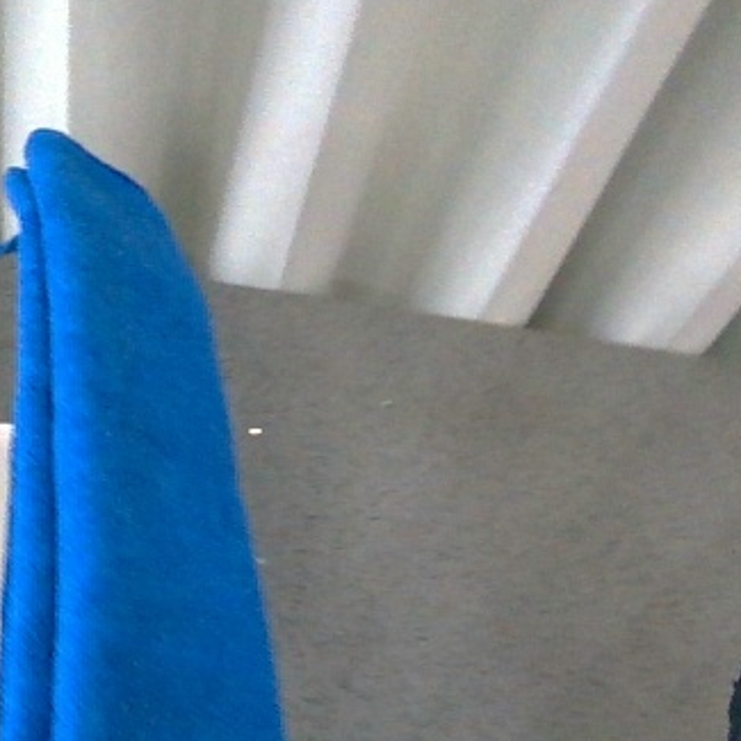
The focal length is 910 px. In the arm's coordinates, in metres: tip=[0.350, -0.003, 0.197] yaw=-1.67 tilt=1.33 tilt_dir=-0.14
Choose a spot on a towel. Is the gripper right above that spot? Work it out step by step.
Towel: pixel (137, 600)
Where the gripper would land: below the picture
Gap right in the picture ≈ -0.024 m
Gap up in the picture ≈ 0.122 m
Picture right, in the arm's axes = (cos(yaw), sin(yaw)) = (cos(-1.67), sin(-1.67)) = (-0.099, -0.995)
Picture up, in the arm's axes = (-sin(yaw), cos(yaw)) = (0.995, -0.099)
Move = gap right · picture right + gap up · picture up = -0.024 · (-0.099, -0.995) + 0.122 · (0.995, -0.099) = (0.124, 0.012) m
Goal = tip + move = (0.350, -0.003) + (0.124, 0.012) = (0.474, 0.009) m
Length of the move = √(0.124² + 0.012²) = 0.125 m
Lined up (within 0.02 m)? 0.125 ≥ 0.02, so no
